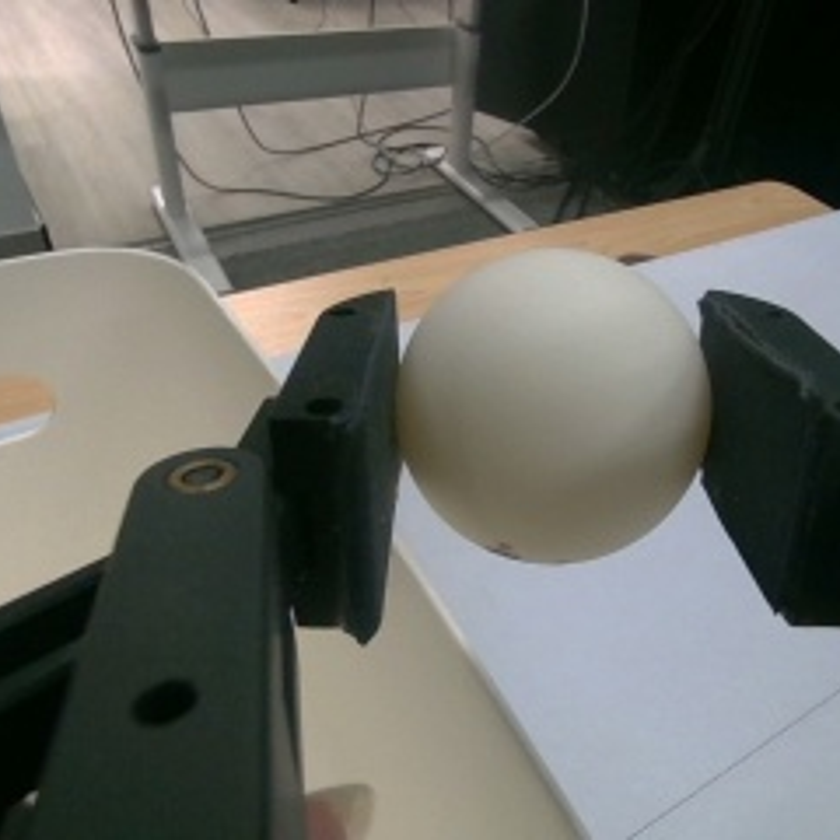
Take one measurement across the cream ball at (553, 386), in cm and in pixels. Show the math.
Actual span ≈ 4.3 cm
Edge pixels: (553, 250), (553, 565)
Span in the image = 565 − 250 = 315 px
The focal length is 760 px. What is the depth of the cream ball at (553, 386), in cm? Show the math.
Distance from the camera = focal length × actual span ÷ span in the image = 760 × 4.3 ÷ 315 = 10.4 cm
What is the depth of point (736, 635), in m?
0.32
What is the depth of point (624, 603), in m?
0.32
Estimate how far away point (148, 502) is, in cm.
6.9
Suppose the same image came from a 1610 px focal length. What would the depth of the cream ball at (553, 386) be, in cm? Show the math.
Distance from the camera = focal length × actual span ÷ span in the image = 1610 × 4.3 ÷ 315 = 22.0 cm
